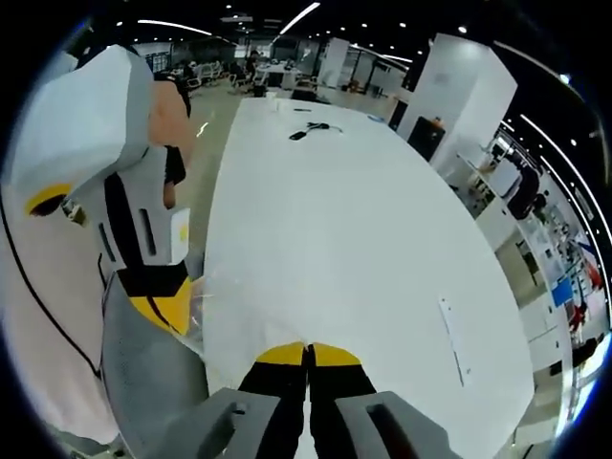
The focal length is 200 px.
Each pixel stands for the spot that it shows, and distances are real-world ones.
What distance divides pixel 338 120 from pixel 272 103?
1.537 feet

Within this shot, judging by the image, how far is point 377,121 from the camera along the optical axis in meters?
1.381

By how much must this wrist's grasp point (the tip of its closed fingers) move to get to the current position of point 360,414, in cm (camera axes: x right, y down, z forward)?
(0.5, -0.3, -8.3)

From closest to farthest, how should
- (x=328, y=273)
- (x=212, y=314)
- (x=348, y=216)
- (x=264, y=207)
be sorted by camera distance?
(x=212, y=314)
(x=328, y=273)
(x=264, y=207)
(x=348, y=216)

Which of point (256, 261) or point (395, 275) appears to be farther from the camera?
point (395, 275)

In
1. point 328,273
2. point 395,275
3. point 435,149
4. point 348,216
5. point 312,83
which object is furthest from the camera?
point 312,83

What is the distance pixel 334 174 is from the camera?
0.691m

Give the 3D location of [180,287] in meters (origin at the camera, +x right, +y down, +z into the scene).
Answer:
(-0.075, 0.025, 0.101)

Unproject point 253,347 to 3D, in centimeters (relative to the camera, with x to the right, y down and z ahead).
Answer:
(-9.6, 18.4, 32.3)

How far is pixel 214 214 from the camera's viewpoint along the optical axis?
482 mm

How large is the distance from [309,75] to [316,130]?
16.923 feet

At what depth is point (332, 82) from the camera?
430.7 centimetres

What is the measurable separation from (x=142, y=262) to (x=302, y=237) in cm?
41.7

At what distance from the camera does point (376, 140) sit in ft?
3.453

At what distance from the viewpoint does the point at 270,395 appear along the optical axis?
0.186ft

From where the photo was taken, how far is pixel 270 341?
13.22 inches

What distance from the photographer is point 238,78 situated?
3.623 m

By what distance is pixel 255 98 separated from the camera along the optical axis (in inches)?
47.33

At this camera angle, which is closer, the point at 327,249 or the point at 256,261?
the point at 256,261

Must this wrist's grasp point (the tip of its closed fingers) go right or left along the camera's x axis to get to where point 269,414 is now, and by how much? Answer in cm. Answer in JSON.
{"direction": "left", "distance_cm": 2.3}

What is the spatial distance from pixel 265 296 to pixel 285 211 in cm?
24.3

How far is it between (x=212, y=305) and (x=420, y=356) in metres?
0.463

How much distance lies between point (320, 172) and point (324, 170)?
2.2cm

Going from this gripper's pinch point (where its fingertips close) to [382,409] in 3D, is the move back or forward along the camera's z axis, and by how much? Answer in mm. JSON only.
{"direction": "back", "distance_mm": 81}

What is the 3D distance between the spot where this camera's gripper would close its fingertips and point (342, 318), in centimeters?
28.5

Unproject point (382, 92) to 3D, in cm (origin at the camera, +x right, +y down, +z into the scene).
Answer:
(216.6, -439.1, 424.0)
